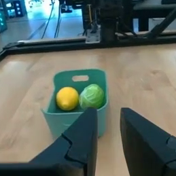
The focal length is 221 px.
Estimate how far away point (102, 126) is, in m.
0.35
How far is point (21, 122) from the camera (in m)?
0.41
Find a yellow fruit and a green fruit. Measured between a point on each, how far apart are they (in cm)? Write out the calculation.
Yellow fruit: pixel (68, 98), depth ≈ 39.1 cm
Green fruit: pixel (92, 95), depth ≈ 38.2 cm
Gap in the image plane ≈ 4.2 cm
Depth gap = 39.1 − 38.2 = 0.9 cm
Distance = √(gap in the image plane² + depth gap²) = √(4.2² + 0.9²) = 4.3 cm
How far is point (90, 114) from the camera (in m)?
0.10
